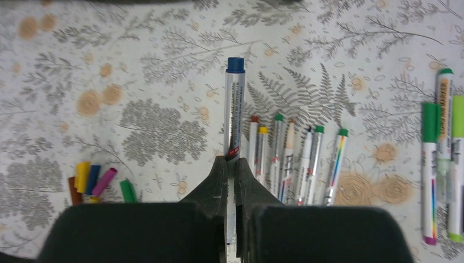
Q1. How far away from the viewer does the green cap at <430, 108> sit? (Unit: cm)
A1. Close to 23.6cm.

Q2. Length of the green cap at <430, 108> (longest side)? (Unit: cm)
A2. I'd put the green cap at <430, 108> at 3.9cm.

